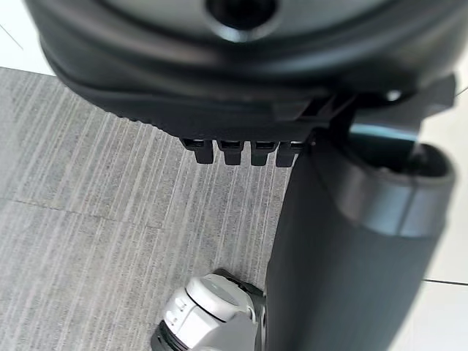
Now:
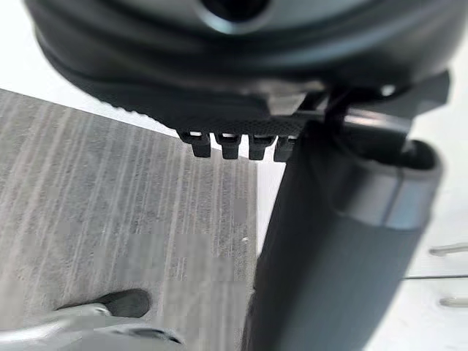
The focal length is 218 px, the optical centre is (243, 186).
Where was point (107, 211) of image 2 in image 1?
[243, 194]
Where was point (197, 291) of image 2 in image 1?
hidden
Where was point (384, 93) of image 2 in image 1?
moved
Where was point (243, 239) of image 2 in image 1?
hidden
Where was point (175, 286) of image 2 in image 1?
hidden
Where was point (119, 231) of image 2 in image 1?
[252, 211]
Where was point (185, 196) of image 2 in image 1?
hidden
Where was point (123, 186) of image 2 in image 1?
[254, 173]
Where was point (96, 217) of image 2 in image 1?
[236, 199]
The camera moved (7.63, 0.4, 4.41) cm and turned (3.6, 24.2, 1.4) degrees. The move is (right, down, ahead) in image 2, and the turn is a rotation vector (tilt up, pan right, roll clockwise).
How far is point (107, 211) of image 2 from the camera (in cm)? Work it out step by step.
In image 1: (243, 194)
Lens distortion: small
With the camera's turn undone = (243, 194) rotated by (-3.6, -24.2, -1.4) degrees = (145, 211)
Disparity in x = 145 − 107 = 38 px
Pixels from centre = 145 − 243 = -98 px
Depth = (focal length × move right − pixels from centre × move ahead) ÷ disparity = (218 × 7.63 − (-98) × 4.41) ÷ 38 = (1663.34 − (-432.18)) ÷ 38 = 2095.52 ÷ 38 = 55.1 cm
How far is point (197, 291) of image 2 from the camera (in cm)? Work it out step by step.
In image 1: hidden, so can't triangulate
Depth by eye ≈ 59.4 cm
